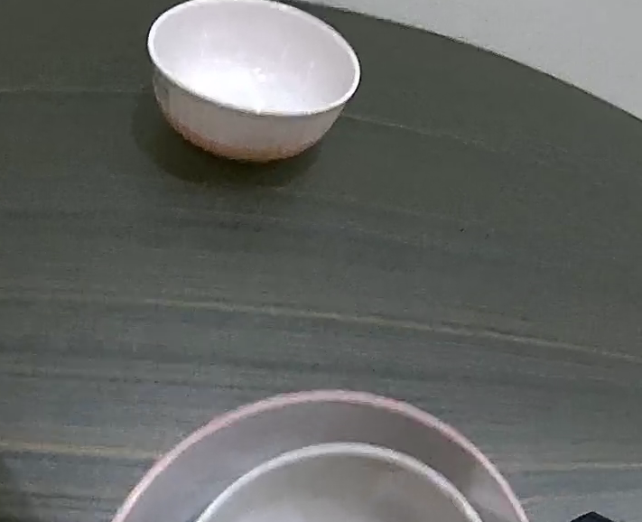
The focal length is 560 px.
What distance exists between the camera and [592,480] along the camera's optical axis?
0.915ft

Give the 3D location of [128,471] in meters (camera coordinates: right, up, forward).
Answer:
(-0.079, -0.086, 0.208)

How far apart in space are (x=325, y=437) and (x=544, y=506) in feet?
0.559

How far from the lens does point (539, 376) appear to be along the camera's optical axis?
0.987 ft

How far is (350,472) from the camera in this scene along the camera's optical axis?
16.3 cm

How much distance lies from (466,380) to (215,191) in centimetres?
16.5

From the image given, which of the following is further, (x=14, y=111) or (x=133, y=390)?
(x=14, y=111)

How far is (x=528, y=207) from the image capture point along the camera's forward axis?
374 mm

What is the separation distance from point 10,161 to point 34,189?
0.091 feet

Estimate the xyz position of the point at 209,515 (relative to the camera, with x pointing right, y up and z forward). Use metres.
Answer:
(-0.031, -0.073, 0.146)

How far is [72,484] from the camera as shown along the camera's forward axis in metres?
0.197

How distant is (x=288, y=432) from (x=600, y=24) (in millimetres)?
501

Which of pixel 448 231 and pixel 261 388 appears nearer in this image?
pixel 261 388

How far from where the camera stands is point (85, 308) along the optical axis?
0.240m

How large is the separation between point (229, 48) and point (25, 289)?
18.5 cm

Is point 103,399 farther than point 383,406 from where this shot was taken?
Yes

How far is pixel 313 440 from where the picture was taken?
0.162m

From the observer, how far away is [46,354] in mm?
223

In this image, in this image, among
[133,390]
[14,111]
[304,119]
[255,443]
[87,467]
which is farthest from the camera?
[14,111]

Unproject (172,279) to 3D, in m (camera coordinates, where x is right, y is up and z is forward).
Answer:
(-0.071, -0.008, 0.261)

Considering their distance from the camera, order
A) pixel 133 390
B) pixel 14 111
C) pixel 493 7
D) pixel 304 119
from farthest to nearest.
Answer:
pixel 493 7 → pixel 14 111 → pixel 304 119 → pixel 133 390

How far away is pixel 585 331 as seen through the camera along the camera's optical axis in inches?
13.12

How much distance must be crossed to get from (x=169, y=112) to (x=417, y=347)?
17.7 centimetres
